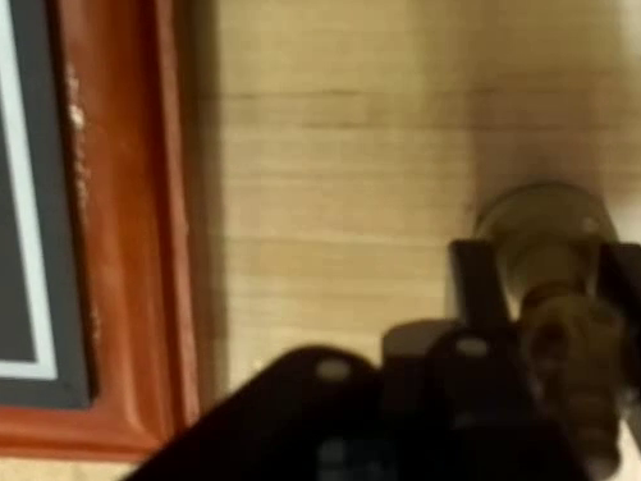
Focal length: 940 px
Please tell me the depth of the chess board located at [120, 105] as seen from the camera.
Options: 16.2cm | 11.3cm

16.2cm

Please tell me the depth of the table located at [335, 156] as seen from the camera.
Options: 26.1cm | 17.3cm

17.3cm

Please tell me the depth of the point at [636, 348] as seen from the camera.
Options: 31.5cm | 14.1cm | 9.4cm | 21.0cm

14.1cm

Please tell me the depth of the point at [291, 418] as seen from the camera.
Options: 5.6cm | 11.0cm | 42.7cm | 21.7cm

11.0cm

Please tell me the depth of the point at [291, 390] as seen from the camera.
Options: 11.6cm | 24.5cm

11.6cm

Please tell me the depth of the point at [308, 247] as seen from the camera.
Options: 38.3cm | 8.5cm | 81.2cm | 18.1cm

18.1cm

